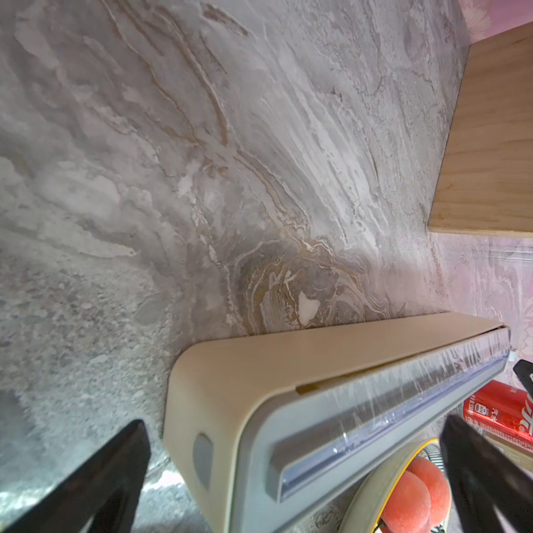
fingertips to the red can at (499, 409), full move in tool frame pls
26.7 cm to the right / 25.2 cm down / 20.6 cm forward
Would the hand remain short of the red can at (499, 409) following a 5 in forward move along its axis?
Yes
